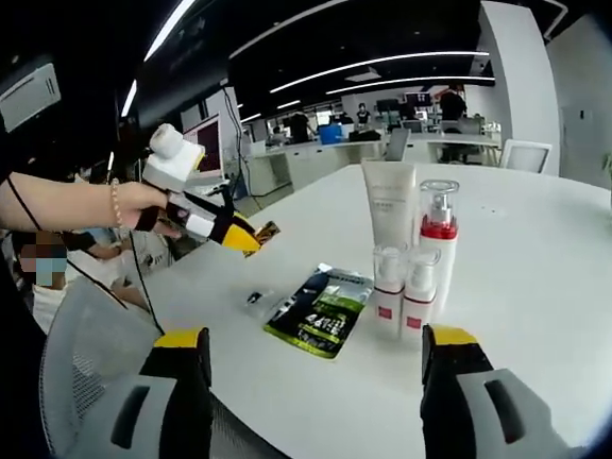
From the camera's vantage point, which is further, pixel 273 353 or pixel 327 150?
pixel 327 150

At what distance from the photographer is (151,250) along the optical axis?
4.976 feet

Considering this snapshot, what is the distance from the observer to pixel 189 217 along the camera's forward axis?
24.4cm

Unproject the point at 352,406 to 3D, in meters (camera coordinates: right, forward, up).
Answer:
(0.043, 0.166, -0.172)

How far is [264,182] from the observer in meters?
3.857

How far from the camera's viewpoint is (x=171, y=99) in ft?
2.009

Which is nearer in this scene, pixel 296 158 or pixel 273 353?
pixel 273 353

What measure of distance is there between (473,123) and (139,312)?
427.3 centimetres

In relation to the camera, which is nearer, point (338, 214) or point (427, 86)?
point (338, 214)

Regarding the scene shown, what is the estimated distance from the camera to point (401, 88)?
15.450 ft

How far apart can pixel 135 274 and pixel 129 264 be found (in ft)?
0.323

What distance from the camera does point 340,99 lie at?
5213 millimetres

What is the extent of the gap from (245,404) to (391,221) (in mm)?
256

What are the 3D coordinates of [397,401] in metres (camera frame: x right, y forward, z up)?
(0.086, 0.156, -0.166)

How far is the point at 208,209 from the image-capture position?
1.027ft

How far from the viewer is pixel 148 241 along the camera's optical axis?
4.865ft

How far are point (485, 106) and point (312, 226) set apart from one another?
22.260 ft

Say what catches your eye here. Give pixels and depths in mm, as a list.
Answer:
- pump bottle (437, 228): 187 mm
- tube (390, 203): 216 mm
- green sachet (320, 313): 291 mm
